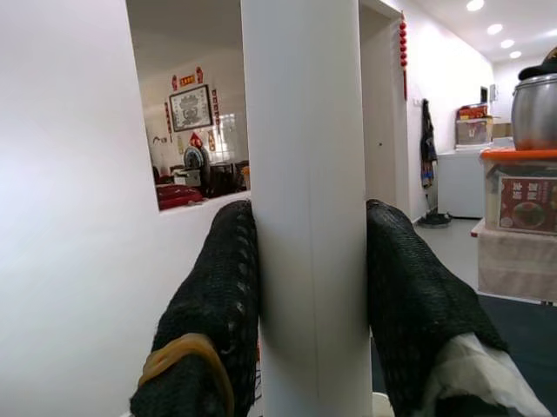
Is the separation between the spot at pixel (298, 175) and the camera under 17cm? yes
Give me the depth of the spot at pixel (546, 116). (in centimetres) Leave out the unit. 109
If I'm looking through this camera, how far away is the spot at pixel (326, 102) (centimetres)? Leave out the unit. 7
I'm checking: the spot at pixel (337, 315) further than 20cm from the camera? no
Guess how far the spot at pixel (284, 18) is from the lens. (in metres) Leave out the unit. 0.07
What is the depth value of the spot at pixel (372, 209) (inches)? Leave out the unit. 4
